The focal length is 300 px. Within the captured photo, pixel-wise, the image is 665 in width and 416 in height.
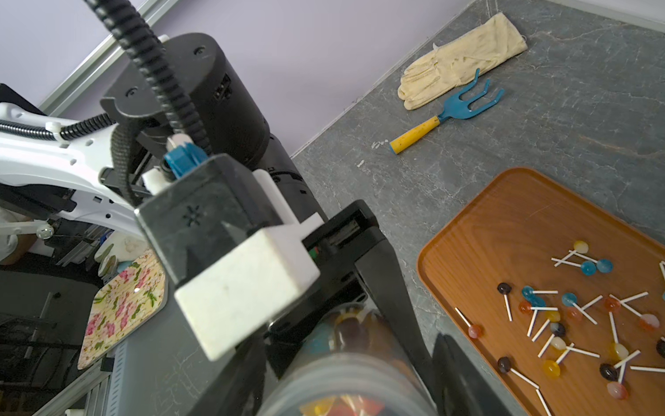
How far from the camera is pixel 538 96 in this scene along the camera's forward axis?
18.43 inches

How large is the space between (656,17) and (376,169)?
0.488 m

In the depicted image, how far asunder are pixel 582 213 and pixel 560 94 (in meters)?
0.199

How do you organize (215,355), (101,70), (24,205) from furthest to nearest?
(101,70) → (24,205) → (215,355)

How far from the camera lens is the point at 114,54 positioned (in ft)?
1.745

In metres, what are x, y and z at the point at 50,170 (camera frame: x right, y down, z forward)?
(-0.258, -0.033, 0.282)

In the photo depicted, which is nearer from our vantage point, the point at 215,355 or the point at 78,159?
the point at 215,355

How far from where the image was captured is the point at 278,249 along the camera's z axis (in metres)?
0.083

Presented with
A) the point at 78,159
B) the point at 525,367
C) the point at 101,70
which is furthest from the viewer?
the point at 101,70

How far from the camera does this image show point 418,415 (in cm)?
7.6

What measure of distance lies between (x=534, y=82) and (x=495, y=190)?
206 millimetres

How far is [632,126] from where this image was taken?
1.241 ft

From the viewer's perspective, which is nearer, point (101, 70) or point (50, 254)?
point (101, 70)

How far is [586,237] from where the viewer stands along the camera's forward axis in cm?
35.5

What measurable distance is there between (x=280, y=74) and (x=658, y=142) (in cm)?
64.4

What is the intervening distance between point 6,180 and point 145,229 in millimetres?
365

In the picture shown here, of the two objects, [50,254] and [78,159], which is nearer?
[78,159]

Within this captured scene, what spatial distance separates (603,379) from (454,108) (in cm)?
41.4

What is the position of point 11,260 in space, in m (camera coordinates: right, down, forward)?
(-1.138, 0.169, 1.123)

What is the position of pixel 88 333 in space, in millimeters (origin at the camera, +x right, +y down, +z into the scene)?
(-649, 309, 846)

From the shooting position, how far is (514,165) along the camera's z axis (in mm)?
443

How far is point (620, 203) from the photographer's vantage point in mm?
353

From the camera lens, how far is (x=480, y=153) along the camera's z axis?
18.91 inches
